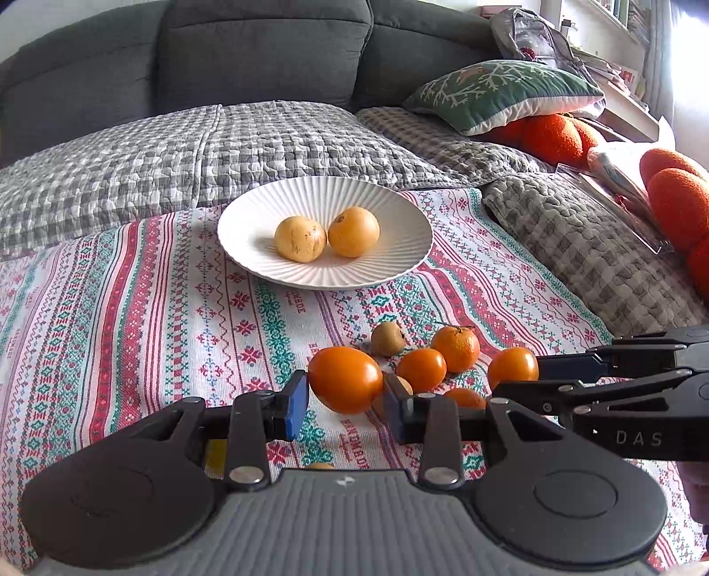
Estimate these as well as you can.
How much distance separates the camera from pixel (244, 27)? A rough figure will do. 24 inches
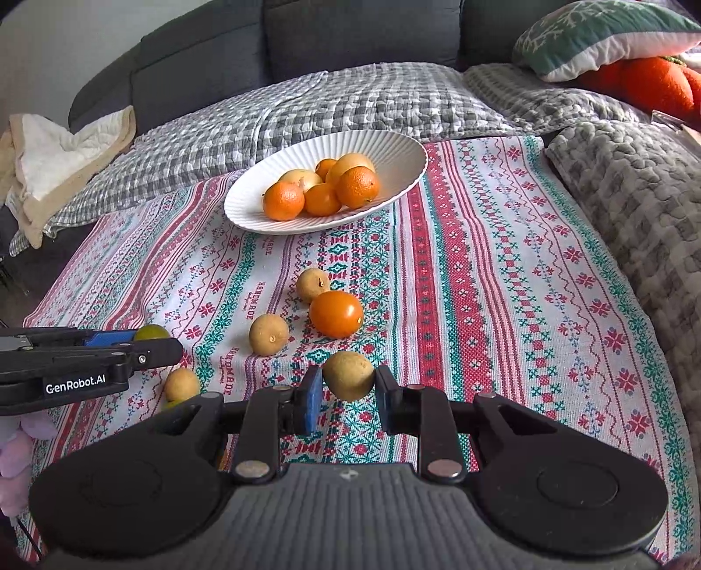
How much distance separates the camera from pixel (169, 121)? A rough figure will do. 35 inches
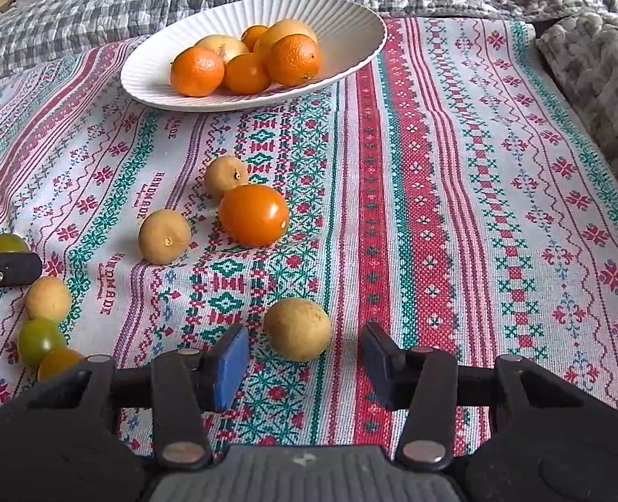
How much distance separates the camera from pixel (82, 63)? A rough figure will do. 15 inches
